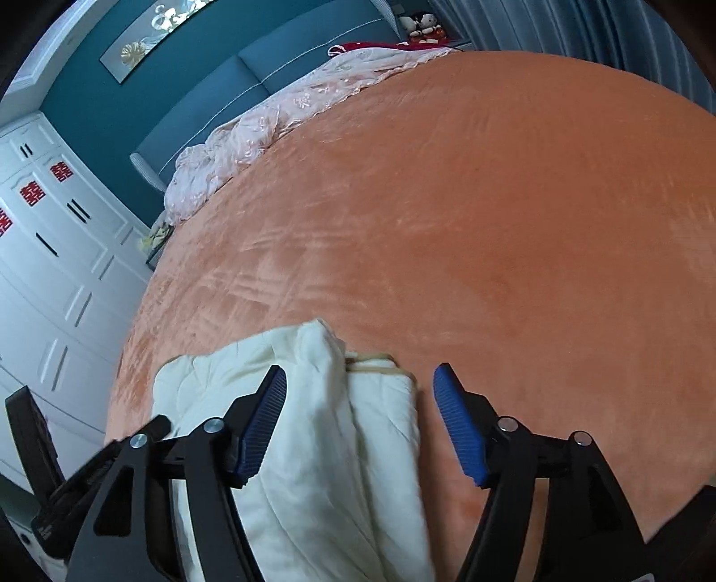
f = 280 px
pixel 403,240 depth value (cm):
27
depth of the bedspread at 492,223 (cm):
22
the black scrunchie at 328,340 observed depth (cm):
not found
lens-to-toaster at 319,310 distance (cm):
not in this picture
pixel 517,96 observed depth (cm):
35
